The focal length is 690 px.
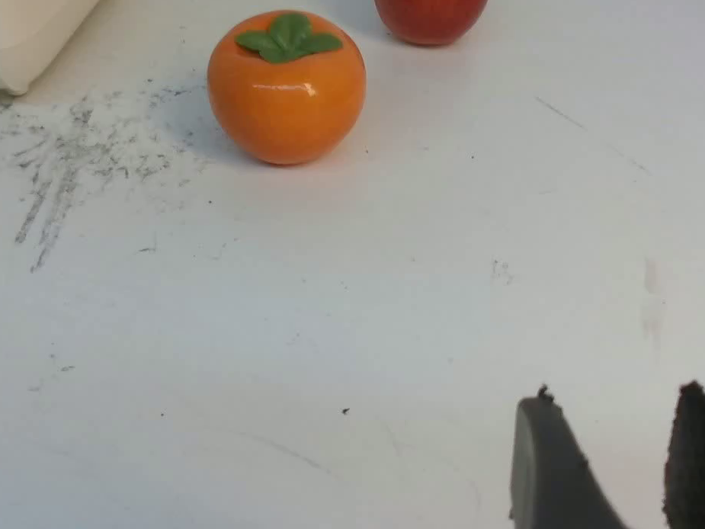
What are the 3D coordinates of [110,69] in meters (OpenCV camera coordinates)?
(-0.150, -0.121, 0.432)

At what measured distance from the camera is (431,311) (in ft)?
0.951

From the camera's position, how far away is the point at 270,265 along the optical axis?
0.308 meters

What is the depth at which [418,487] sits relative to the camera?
230 mm

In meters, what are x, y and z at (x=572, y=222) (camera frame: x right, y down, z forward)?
(0.107, -0.020, 0.337)

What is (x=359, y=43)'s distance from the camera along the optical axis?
0.471 m

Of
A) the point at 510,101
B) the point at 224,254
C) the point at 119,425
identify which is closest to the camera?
the point at 119,425

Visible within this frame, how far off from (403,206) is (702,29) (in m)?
0.307

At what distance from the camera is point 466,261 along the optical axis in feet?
1.029

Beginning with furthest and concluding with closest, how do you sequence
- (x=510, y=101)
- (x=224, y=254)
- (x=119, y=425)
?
(x=510, y=101) → (x=224, y=254) → (x=119, y=425)

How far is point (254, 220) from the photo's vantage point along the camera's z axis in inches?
12.99

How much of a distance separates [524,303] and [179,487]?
15.8 centimetres

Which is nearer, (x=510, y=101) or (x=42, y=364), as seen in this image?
(x=42, y=364)

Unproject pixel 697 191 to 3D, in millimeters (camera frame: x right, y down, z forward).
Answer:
(176, -37, 358)

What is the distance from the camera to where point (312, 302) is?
292mm

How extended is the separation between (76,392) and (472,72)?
31.2cm

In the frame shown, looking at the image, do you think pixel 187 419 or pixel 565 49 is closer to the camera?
pixel 187 419

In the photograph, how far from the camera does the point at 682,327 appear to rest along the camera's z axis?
0.944 feet

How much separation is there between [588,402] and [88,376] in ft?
0.615

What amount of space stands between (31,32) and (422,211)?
0.751 ft

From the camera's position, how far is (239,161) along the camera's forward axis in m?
0.365

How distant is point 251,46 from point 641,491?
0.843ft
